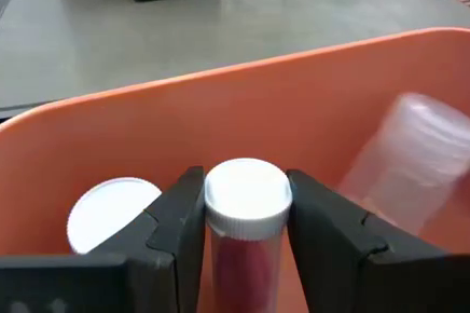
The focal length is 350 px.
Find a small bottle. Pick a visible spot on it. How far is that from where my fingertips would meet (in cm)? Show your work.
Where the fingertips would meet: at (246, 183), depth ≈ 11.0 cm
Small bottle: at (248, 195), depth ≈ 9.8 cm
Forward = object depth − fingertip depth = 9.8 − 11.0 = -1.2 cm
Right of the fingertips ≈ -0.1 cm
Down from the fingertips ≈ 0.2 cm
Total distance = √(forward² + right² + down²) = √((-1.2)² + (-0.1)² + 0.2²) = 1.2 cm
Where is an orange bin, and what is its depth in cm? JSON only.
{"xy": [289, 109], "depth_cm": 12.8}
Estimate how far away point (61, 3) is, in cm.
215.4
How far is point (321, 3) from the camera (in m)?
2.248
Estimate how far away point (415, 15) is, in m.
2.155
